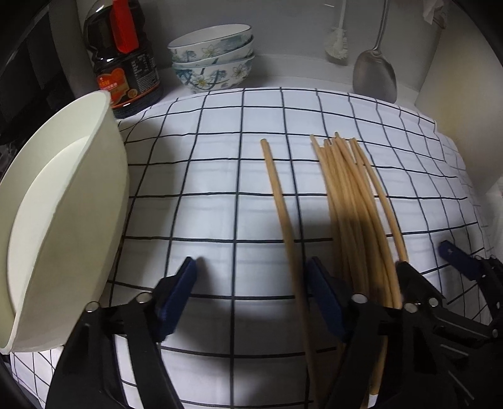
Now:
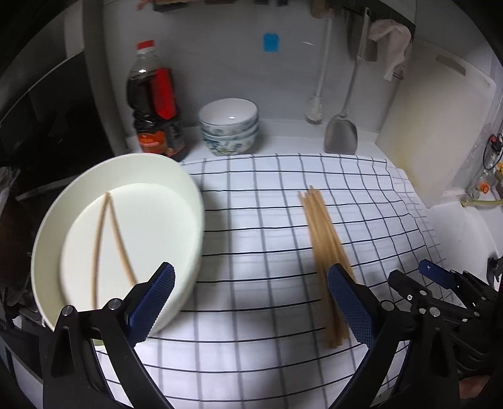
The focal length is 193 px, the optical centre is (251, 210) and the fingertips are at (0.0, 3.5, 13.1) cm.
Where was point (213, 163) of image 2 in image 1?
[184, 101]
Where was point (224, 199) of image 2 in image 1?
[188, 146]
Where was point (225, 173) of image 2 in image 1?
[197, 111]
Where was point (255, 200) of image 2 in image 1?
[237, 147]
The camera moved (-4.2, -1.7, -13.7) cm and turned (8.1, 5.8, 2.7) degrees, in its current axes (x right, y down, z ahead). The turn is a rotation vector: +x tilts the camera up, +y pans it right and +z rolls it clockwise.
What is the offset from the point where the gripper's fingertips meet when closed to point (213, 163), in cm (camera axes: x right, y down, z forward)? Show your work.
Same point in image 1: (184, 101)
Lens distortion: too large to triangulate
Depth ≈ 35.7 cm
Right of the camera ≈ -7.3 cm
Down from the camera ≈ -9.0 cm
Offset = (right, down, depth) - fingertips = (-7.3, -9.0, 35.7) - (0.0, 3.5, 13.1) = (-7.3, -12.5, 22.6) cm
Would the fingertips close on that exact spot? no
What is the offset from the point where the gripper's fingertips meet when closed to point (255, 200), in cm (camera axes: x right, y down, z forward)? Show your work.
Same point in image 1: (237, 147)
Lens distortion: small
With the camera's turn undone = (237, 147) rotated by (-8.1, -5.8, -2.7) degrees = (216, 177)
Shift in x = 216 - 255 = -39 px
Pixels from centre = 216 - 251 = -35 px
Depth = (focal length · move right - pixels from centre · move ahead) / shift = (193 · (-4.2) - (-35) · (-13.7)) / (-39) = (-810.6 - 479.5) / (-39) = -1290.1 / (-39) = 33.1 cm
Right of the camera = (x - centre x) · depth / focal length = (255 - 251) · 33.1 / 193 = 0.7 cm
Down from the camera = (y - centre y) · depth / focal length = (200 - 210) · 33.1 / 193 = -1.7 cm
Offset = (right, down, depth) - fingertips = (0.7, -1.7, 33.1) - (0.0, 3.5, 13.1) = (0.7, -5.2, 20.0) cm
Would the fingertips close on that exact spot? no
